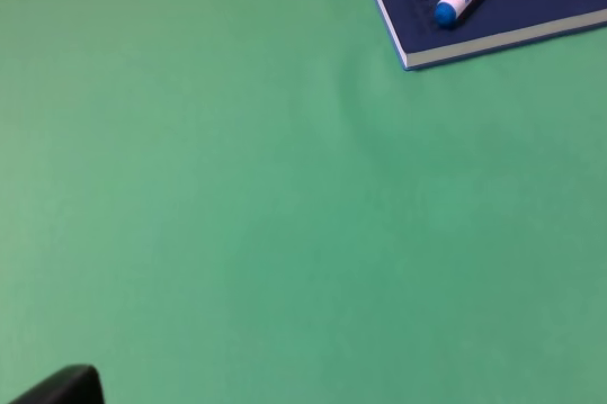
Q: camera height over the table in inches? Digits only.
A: 13.9
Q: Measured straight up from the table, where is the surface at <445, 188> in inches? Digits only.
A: 0.0
